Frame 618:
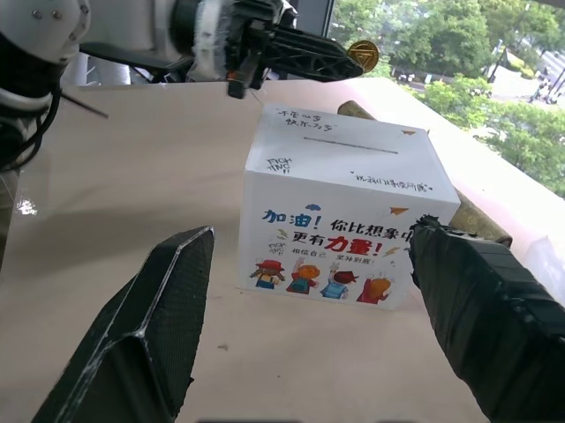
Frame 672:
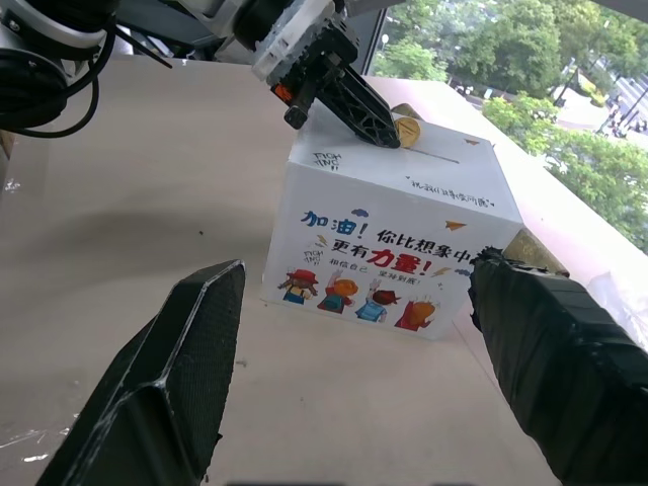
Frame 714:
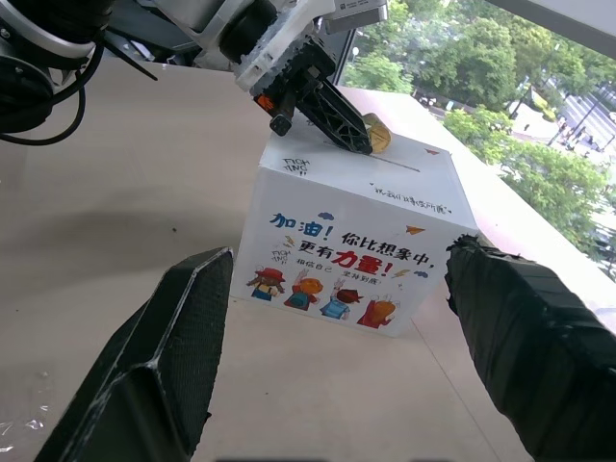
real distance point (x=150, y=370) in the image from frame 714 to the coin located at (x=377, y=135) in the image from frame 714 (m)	0.302
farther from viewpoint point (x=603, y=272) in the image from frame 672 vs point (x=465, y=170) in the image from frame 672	point (x=603, y=272) in the image from frame 672
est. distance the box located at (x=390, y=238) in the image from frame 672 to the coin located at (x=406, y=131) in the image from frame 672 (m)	0.090
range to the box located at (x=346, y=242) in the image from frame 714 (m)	0.311
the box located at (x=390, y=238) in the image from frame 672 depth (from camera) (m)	0.307
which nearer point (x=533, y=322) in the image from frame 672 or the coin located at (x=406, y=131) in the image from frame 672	point (x=533, y=322) in the image from frame 672
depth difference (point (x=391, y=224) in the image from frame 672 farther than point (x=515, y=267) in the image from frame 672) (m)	0.215
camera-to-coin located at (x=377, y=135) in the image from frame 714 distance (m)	0.328
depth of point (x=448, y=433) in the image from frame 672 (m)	0.318
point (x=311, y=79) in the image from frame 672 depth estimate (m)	0.271
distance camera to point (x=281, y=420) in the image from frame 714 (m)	0.293
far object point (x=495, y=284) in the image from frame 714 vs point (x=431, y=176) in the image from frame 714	point (x=431, y=176) in the image from frame 714
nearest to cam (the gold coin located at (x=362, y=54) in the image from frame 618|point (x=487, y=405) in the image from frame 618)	point (x=487, y=405) in the image from frame 618
